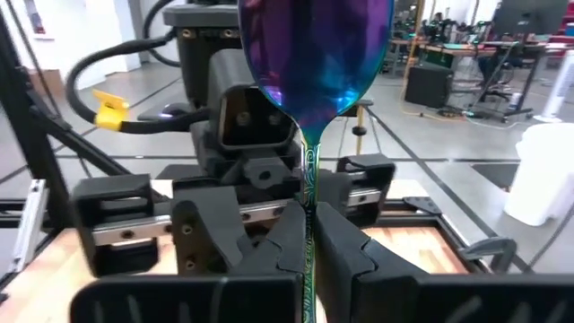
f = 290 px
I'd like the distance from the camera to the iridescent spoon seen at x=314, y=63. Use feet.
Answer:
0.3ft
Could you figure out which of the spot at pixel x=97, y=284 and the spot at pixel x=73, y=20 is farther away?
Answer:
The spot at pixel x=73, y=20
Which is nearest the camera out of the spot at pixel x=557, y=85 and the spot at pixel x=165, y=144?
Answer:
The spot at pixel x=165, y=144
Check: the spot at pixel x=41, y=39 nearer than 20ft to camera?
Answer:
Yes
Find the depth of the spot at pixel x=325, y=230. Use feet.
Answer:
0.3ft
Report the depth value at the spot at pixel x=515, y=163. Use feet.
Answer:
8.9ft
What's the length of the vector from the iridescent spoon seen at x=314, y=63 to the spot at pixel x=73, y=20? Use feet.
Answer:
18.2ft
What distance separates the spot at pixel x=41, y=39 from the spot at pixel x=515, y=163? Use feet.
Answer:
19.5ft
